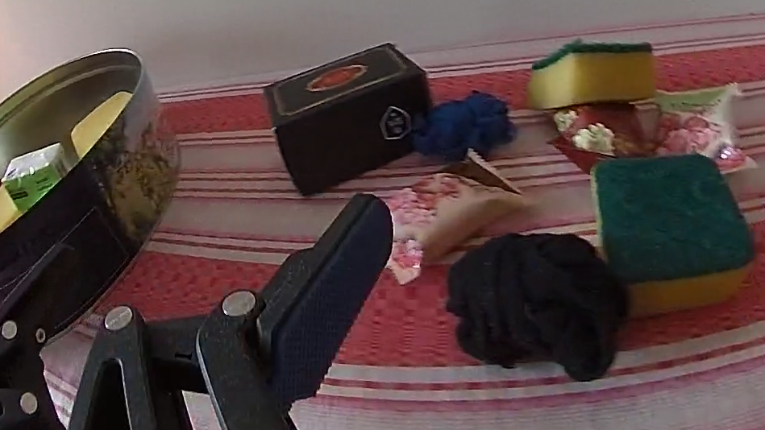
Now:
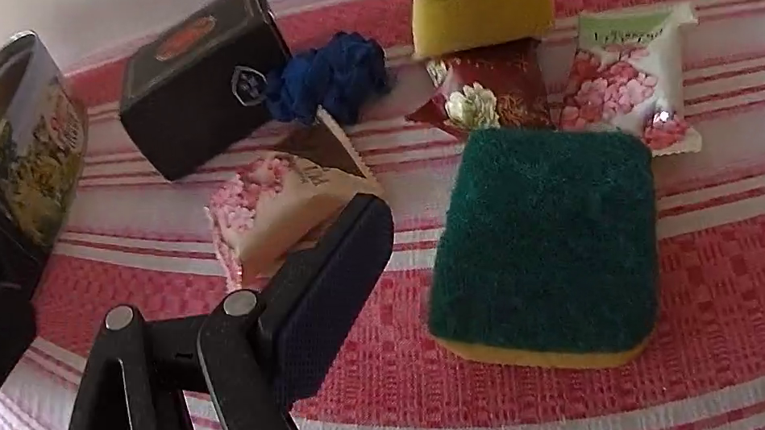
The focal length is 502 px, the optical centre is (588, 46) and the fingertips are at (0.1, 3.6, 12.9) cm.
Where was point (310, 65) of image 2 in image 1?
[458, 110]
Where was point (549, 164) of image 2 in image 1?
[665, 169]
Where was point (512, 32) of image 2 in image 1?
[627, 93]
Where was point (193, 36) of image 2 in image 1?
[345, 77]
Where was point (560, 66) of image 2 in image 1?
[651, 122]
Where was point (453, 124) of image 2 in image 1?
[582, 151]
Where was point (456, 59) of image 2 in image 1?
[585, 107]
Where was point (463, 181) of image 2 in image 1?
[602, 185]
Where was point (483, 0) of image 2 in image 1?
[609, 69]
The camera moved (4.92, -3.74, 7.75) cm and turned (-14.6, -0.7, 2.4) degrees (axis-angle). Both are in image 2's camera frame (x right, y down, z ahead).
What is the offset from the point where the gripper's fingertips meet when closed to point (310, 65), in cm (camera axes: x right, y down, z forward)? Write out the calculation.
Same point in image 1: (458, 110)
Lens distortion: too large to triangulate
Estimated depth ≈ 19.3 cm
Right of the camera ≈ -12.0 cm
Down from the camera ≈ 0.8 cm
From the fingertips = (right, down, depth) − fingertips = (-12.0, 0.8, 19.3) − (0.1, 3.6, 12.9) = (-12.1, -2.8, 6.4) cm
If I closed now, would that point be between the fingertips? no
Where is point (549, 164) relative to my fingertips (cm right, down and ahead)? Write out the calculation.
Same point in image 1: (665, 169)
Lens distortion: small
Corrected for the turn = (665, 169) rotated by (14.6, 0.7, -2.4) degrees = (671, 36)
Shift in y = 36 − 164 = -128 px
Pixels from centre = 36 − 46 = -10 px
Depth = (focal length × move down − pixels from centre × move ahead) / shift = (502 × (-3.74) − (-10) × 7.75) / (-128) = (-1877.48 − (-77.5)) / (-128) = -1799.98 / (-128) = 14.1 cm
Right of the camera = (x − centre x) × depth / focal length = (549 − 588) × 14.1 / 502 = -1.1 cm
Down from the camera = (y − centre y) × depth / focal length = (164 − 46) × 14.1 / 502 = 3.3 cm
From the fingertips = (right, down, depth) − fingertips = (-1.1, 3.3, 14.1) − (0.1, 3.6, 12.9) = (-1.2, -0.3, 1.2) cm
If I closed now, would that point be between the fingertips? maybe
